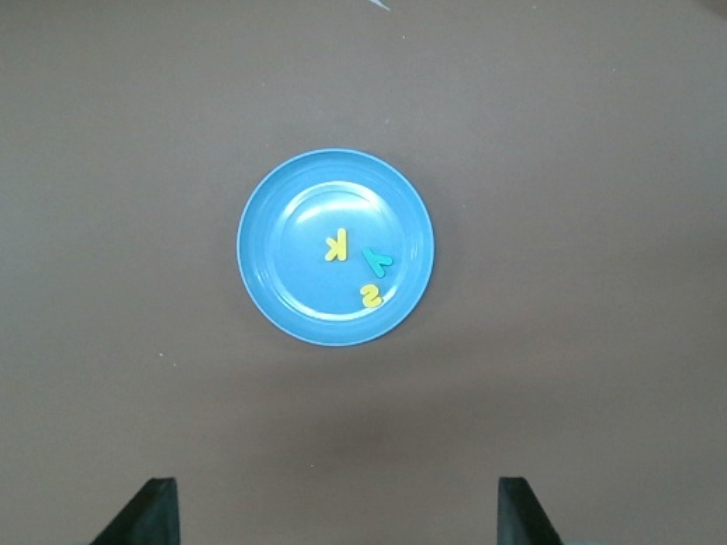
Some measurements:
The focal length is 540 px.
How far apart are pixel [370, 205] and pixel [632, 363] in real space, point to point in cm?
32.5
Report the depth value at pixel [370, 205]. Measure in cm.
55.7
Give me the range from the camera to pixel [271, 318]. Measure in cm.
55.1
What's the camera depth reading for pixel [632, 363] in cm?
56.9
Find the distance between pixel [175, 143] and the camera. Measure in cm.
56.5
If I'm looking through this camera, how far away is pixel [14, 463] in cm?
59.6
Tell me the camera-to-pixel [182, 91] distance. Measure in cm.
56.1
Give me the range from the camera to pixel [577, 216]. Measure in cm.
55.9
